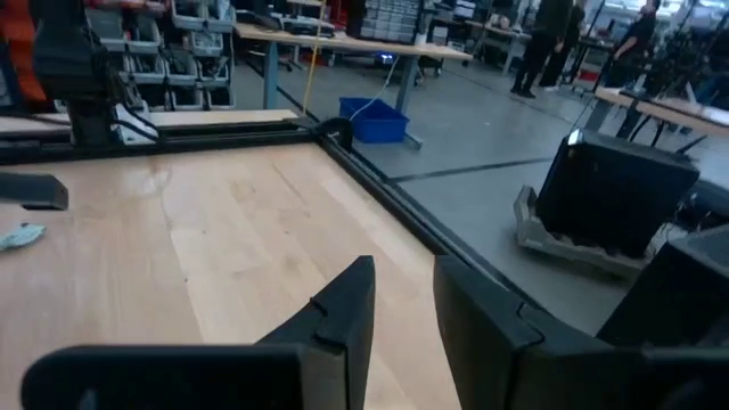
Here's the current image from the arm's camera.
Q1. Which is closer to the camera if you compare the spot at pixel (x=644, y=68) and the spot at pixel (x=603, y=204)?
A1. the spot at pixel (x=603, y=204)

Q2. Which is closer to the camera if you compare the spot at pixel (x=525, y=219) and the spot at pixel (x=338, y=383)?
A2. the spot at pixel (x=338, y=383)

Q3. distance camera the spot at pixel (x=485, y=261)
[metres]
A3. approx. 1.99 m

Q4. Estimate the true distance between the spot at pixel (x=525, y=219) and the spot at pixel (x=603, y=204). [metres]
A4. approx. 0.39 m

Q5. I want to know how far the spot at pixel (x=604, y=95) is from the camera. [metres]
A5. approx. 2.23 m

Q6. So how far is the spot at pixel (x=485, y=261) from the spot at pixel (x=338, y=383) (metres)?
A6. approx. 2.06 m

